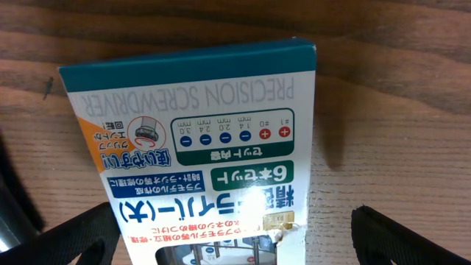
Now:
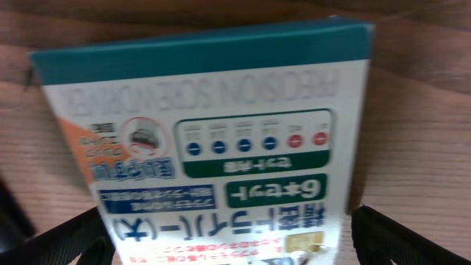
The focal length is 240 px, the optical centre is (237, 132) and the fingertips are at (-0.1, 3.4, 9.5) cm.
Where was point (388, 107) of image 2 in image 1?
[344, 109]
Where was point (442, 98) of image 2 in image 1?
[387, 101]
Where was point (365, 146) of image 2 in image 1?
[329, 141]
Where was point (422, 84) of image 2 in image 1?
[369, 89]
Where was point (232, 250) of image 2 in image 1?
[219, 229]
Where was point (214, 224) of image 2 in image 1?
[203, 206]
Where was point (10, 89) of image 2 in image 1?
[32, 97]
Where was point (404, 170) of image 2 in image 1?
[363, 161]
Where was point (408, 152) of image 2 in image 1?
[364, 146]
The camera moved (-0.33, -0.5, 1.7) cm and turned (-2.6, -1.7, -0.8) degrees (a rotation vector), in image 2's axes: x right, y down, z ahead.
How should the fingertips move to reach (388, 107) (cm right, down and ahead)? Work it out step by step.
In image 1: (344, 109)
Lens distortion: small
With the camera's turn undone = (344, 109) rotated by (2.6, 1.7, 0.8) degrees = (354, 99)
Shift in x = 354 - 388 = -34 px
Pixels from centre = 354 - 237 = 117 px
Depth = (focal length * move right - pixels from centre * move ahead) / shift = (240 * (-0.33) - 117 * 1.7) / (-34) = (-79.2 - 198.9) / (-34) = -278.1 / (-34) = 8.2 cm
Right of the camera = (x - centre x) * depth / focal length = (388 - 237) * 8.2 / 240 = 5.2 cm
Down from the camera = (y - centre y) * depth / focal length = (107 - 132) * 8.2 / 240 = -0.9 cm
From the fingertips = (right, down, depth) - fingertips = (5.2, -0.9, 8.2) - (-0.1, 3.4, 9.5) = (5.3, -4.3, -1.3) cm
If I closed now, would that point be between the fingertips? no
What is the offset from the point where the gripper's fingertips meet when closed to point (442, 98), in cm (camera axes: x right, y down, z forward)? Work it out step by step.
In image 1: (387, 101)
Lens distortion: small
With the camera's turn undone = (387, 101) rotated by (2.6, 1.7, 0.8) degrees = (399, 91)
Shift in x = 399 - 442 = -43 px
Pixels from centre = 399 - 237 = 162 px
Depth = (focal length * move right - pixels from centre * move ahead) / shift = (240 * (-0.33) - 162 * 1.7) / (-43) = (-79.2 - 275.4) / (-43) = -354.6 / (-43) = 8.2 cm
Right of the camera = (x - centre x) * depth / focal length = (442 - 237) * 8.2 / 240 = 7.0 cm
Down from the camera = (y - centre y) * depth / focal length = (98 - 132) * 8.2 / 240 = -1.2 cm
From the fingertips = (right, down, depth) - fingertips = (7.0, -1.2, 8.2) - (-0.1, 3.4, 9.5) = (7.1, -4.6, -1.3) cm
If I closed now, would that point be between the fingertips? no
